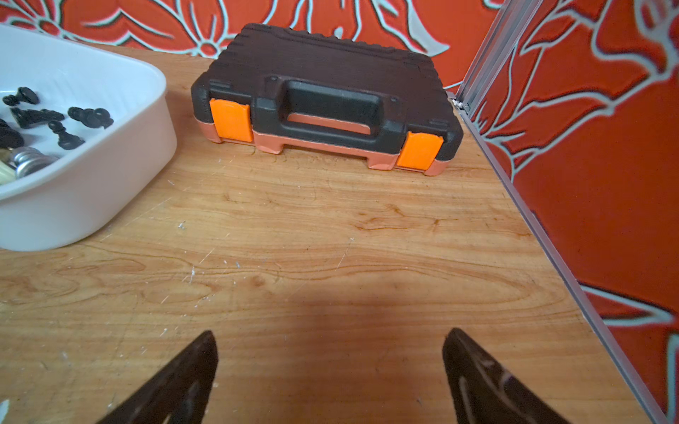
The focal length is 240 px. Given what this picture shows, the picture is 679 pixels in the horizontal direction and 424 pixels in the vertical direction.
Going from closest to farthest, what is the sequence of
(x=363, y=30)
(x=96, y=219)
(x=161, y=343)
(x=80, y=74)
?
(x=161, y=343)
(x=96, y=219)
(x=80, y=74)
(x=363, y=30)

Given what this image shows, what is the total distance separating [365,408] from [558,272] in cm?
22.1

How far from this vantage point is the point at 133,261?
0.17 meters

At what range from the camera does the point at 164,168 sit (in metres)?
0.23

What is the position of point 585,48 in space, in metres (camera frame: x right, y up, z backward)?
(0.288, 0.167, -0.270)

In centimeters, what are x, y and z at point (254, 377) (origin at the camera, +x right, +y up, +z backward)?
(-4.6, -9.5, -14.2)

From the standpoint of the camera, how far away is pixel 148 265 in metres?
0.17

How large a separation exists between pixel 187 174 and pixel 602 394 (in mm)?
362

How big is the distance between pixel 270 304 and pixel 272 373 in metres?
0.04

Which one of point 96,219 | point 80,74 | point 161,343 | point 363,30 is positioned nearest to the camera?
point 161,343

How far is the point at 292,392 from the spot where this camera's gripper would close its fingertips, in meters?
0.07

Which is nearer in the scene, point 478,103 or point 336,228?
point 336,228

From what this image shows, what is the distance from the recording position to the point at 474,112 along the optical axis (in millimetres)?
438

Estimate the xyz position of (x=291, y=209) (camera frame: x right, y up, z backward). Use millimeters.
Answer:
(-37, -2, -221)

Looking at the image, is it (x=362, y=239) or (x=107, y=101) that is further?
(x=107, y=101)

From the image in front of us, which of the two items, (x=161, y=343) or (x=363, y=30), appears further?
(x=363, y=30)

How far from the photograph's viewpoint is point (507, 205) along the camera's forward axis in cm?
26.5

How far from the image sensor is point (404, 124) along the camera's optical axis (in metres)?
0.23

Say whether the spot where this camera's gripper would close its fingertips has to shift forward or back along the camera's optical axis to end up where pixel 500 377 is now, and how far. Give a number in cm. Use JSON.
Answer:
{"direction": "back", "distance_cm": 2.5}

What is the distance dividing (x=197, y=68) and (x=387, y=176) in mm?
314

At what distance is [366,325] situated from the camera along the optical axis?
6.65 inches

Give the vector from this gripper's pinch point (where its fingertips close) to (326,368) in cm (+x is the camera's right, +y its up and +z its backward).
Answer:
(-0.4, -4.4, -5.5)

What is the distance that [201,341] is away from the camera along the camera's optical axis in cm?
8.7

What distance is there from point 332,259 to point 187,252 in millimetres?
112

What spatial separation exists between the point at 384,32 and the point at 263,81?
0.957ft

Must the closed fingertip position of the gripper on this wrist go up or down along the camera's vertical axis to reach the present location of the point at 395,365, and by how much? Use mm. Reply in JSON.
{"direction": "down", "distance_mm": 46}

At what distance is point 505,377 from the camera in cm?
6.9
